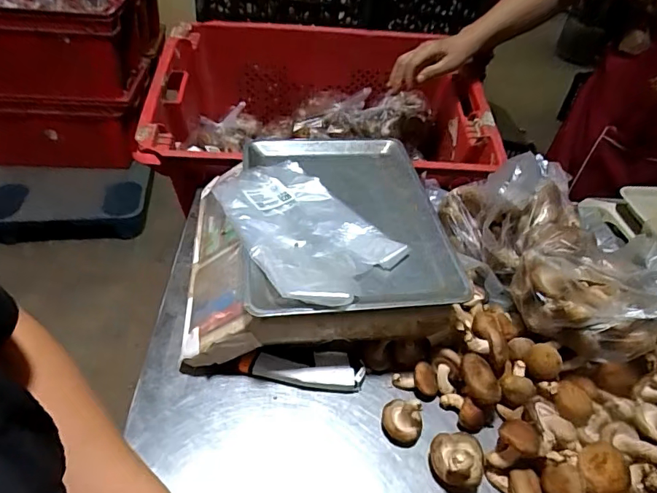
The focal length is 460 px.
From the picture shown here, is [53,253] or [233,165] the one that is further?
[53,253]

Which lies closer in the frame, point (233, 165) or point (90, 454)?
point (90, 454)

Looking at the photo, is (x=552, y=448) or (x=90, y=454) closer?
(x=90, y=454)

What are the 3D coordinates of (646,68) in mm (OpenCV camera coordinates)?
(534, -300, 775)

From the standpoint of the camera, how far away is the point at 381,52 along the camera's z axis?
107.2 centimetres

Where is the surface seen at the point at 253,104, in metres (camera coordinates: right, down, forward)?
(-0.188, -0.356, 1.157)

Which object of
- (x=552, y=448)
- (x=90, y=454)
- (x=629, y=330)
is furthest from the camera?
(x=629, y=330)

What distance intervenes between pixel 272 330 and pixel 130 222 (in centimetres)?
144.8

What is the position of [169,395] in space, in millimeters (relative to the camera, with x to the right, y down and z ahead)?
(-175, 164, 508)

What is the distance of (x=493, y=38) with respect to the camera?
2.958ft

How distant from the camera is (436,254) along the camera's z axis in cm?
55.3

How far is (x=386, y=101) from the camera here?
101.7 centimetres

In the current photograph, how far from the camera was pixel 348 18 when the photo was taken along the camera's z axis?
1519 mm

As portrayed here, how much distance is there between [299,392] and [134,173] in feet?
5.055

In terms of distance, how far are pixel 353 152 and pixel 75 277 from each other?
55.68 inches

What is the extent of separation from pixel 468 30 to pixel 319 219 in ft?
1.768

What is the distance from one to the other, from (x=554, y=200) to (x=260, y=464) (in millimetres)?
527

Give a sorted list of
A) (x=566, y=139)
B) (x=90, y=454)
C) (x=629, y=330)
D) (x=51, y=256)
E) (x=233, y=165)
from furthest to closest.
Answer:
(x=51, y=256) > (x=566, y=139) > (x=233, y=165) > (x=629, y=330) > (x=90, y=454)

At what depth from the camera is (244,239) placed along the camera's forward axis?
53.8 centimetres

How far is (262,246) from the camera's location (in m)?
0.526

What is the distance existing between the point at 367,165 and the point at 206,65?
56.8 cm

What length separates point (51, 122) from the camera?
71.17 inches

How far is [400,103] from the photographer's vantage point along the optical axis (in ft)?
3.353
